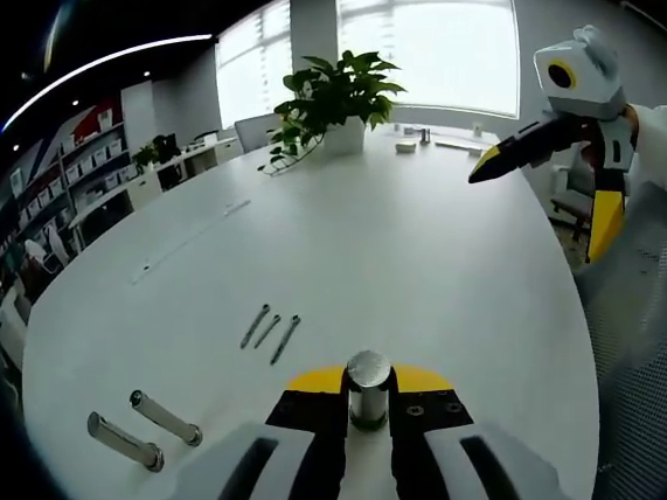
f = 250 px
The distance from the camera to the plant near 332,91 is 655 mm.
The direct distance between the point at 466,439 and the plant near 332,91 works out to 818 mm.
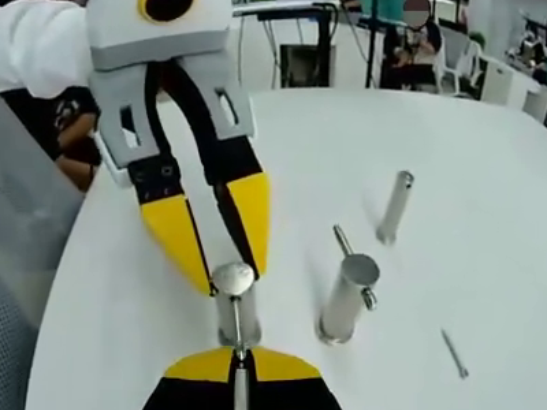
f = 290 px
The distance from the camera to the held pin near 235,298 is 120 mm.
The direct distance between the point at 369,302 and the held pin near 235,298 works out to 61 mm.
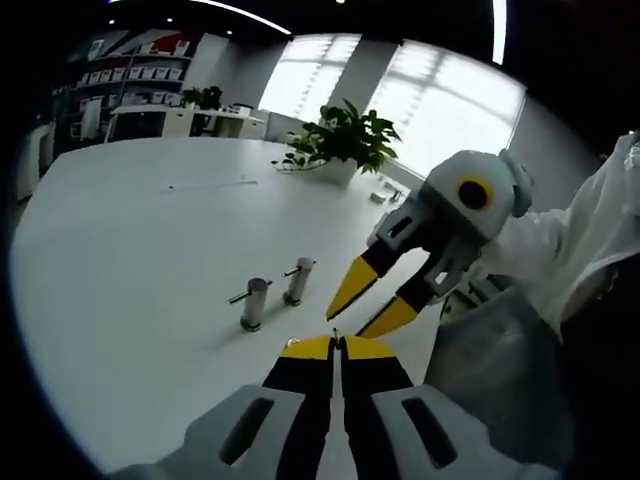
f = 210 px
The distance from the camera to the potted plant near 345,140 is 775 mm.
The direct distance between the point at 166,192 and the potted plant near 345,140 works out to 668 mm.
